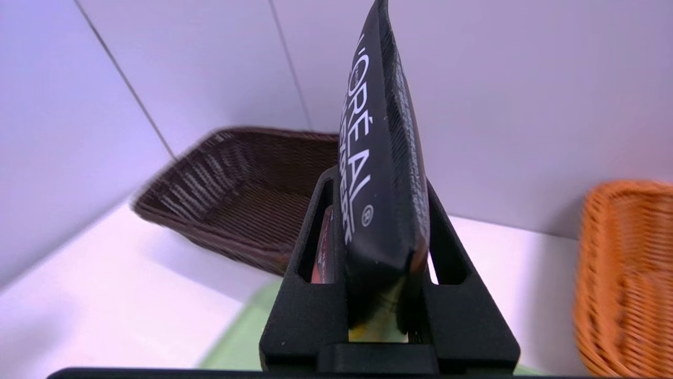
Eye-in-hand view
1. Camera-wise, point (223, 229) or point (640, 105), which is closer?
Point (640, 105)
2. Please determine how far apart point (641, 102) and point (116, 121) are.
29.5 in
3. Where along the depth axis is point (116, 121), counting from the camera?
24.7 in
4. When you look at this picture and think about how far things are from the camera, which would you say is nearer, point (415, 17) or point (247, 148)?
Point (415, 17)
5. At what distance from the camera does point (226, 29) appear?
16.8 in
